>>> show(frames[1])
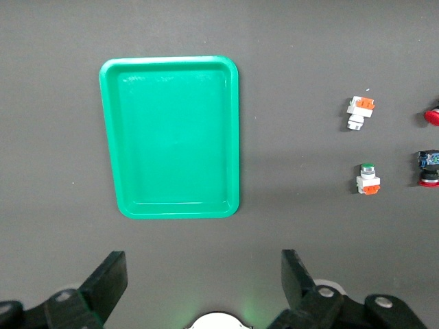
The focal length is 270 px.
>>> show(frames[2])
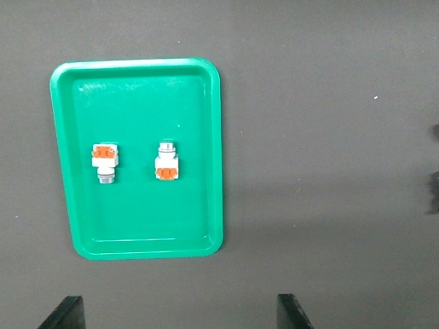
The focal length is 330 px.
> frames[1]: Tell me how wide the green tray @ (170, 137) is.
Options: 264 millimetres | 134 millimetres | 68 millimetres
264 millimetres
